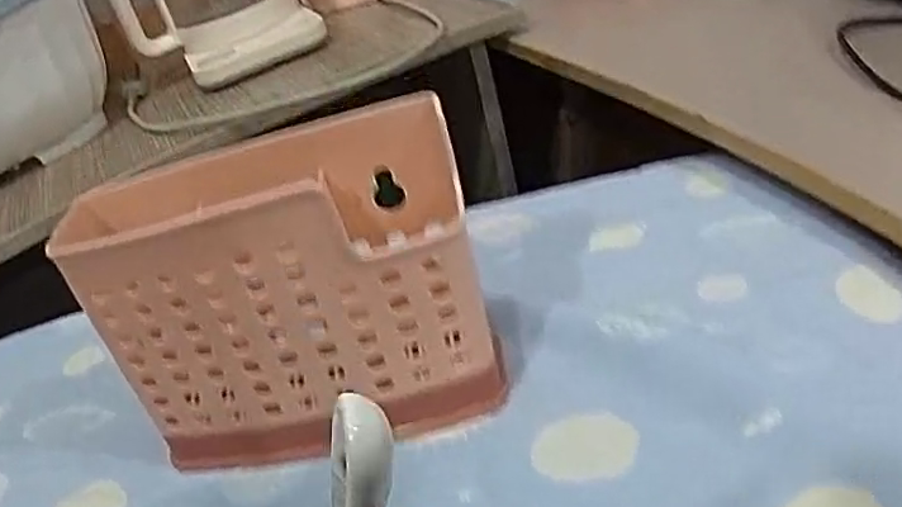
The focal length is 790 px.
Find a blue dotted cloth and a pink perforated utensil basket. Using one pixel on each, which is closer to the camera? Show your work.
Blue dotted cloth: pixel (775, 491), depth ≈ 29.4 cm
Pink perforated utensil basket: pixel (283, 273), depth ≈ 33.1 cm
Comparison: 29.4 < 33.1
Answer: blue dotted cloth
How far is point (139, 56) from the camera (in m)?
0.757
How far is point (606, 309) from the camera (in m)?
0.416
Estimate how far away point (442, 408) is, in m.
0.383
